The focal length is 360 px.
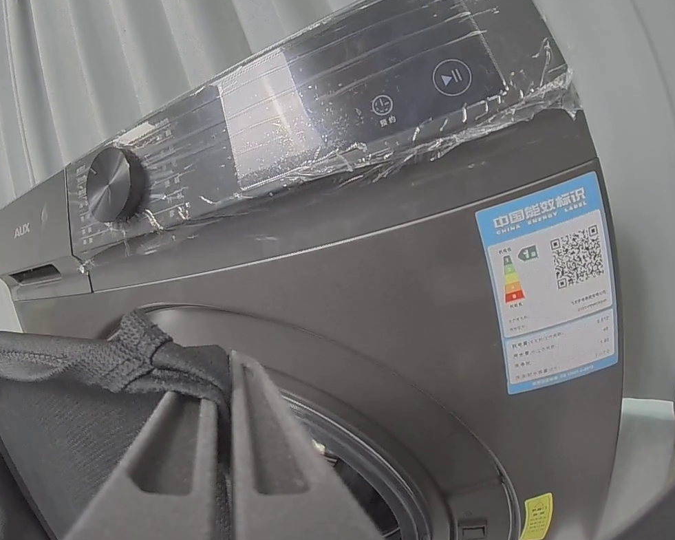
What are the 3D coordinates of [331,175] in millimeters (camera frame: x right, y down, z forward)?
(-2, -49, 186)

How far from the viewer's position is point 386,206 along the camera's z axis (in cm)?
19.3

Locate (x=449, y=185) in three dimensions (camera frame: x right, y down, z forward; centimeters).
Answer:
(5.8, -4.0, 18.3)

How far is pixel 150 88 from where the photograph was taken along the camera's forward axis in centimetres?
71.7

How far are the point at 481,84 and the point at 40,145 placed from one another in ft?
4.186

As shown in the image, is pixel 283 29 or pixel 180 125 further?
pixel 283 29

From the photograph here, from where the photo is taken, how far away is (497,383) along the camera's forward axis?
0.215 meters

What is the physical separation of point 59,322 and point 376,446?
329mm

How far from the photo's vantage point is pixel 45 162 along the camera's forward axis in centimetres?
86.9

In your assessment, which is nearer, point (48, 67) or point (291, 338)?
point (291, 338)

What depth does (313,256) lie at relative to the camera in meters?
0.213

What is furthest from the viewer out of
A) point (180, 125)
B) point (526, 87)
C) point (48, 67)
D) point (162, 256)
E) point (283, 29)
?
point (48, 67)

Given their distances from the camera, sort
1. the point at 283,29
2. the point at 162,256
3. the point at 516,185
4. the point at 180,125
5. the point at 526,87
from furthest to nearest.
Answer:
1. the point at 283,29
2. the point at 162,256
3. the point at 180,125
4. the point at 516,185
5. the point at 526,87

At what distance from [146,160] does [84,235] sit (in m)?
0.099

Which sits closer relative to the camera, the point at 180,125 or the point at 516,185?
the point at 516,185

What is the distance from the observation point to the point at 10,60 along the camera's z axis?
78.2 cm

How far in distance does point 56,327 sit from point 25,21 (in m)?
1.312

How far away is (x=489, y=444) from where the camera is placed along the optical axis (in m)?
0.231

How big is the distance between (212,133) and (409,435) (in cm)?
24.0

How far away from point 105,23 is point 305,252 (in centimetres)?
103.6

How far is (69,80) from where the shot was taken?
76.0cm

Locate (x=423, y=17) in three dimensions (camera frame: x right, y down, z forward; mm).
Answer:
(53, -123, 159)

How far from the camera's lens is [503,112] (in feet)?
0.518
